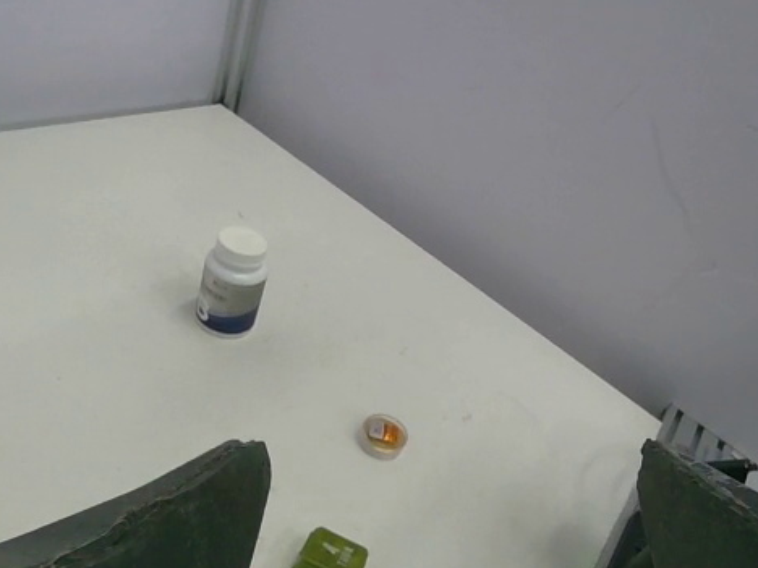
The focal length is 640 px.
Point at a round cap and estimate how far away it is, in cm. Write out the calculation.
Position in the image: (242, 248)
Opposite edges: (216, 247), (266, 247)
Apparent span = 266 - 216 = 50 px
Physical span ≈ 3.9 cm
Depth = focal length * physical span / apparent span = 640 * 3.9 / 50 = 49.9 cm
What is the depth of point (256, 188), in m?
0.730
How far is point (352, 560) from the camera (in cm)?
41.8
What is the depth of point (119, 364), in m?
0.483
